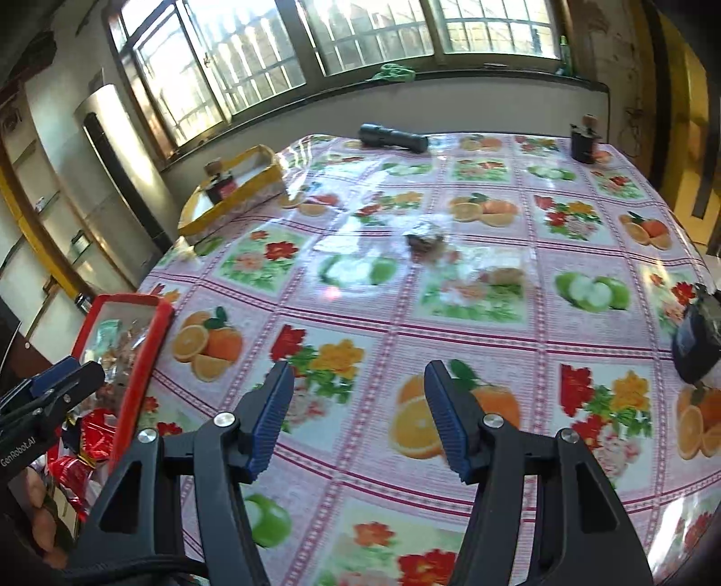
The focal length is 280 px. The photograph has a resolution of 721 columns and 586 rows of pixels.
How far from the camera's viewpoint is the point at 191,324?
0.863 feet

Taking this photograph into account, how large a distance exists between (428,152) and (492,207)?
218 millimetres

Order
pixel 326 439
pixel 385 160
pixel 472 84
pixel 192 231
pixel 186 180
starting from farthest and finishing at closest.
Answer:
pixel 186 180 > pixel 472 84 > pixel 385 160 > pixel 192 231 > pixel 326 439

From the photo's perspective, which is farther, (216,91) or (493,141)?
(216,91)

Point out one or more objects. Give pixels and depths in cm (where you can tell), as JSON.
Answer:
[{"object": "black flashlight", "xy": [392, 135], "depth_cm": 47.2}, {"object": "fruit-print cloth", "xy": [450, 324], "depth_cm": 20.8}, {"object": "small dark bottle", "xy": [584, 140]}, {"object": "red box", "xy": [144, 352], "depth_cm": 21.4}]

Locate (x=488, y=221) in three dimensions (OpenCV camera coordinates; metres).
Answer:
(0.146, -0.086, 0.277)

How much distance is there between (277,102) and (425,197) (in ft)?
4.45

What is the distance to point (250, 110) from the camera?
1.25 meters

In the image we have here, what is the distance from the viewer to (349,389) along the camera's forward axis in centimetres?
19.5

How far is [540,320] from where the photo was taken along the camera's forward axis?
185 millimetres

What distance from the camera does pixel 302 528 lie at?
13.0cm

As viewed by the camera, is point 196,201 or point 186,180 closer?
point 196,201

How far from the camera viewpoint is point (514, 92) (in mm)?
754

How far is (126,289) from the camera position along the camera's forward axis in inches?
61.05

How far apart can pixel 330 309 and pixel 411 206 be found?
17.6 cm

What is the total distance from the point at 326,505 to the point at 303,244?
0.889ft

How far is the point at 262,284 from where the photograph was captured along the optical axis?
289 mm

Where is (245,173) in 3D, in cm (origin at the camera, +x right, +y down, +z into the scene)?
(-25.0, -27.8, 54.0)
